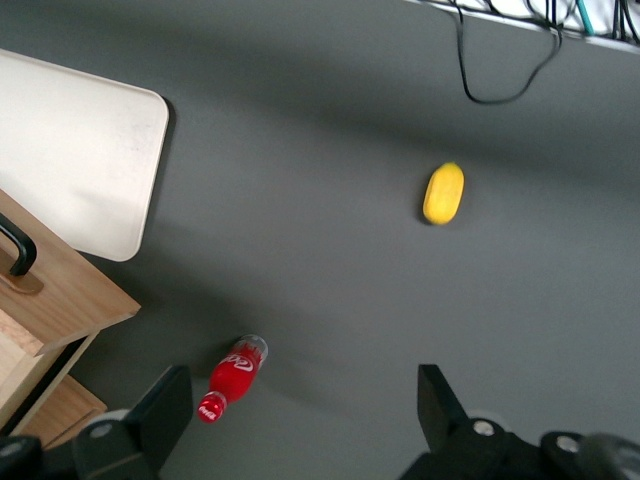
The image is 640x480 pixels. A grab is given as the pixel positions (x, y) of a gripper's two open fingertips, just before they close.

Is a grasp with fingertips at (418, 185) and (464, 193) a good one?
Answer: Yes

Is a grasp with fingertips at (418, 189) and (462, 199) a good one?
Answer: Yes

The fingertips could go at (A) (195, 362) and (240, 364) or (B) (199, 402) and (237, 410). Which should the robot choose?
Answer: B

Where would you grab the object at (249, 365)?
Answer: [[196, 384], [242, 406]]

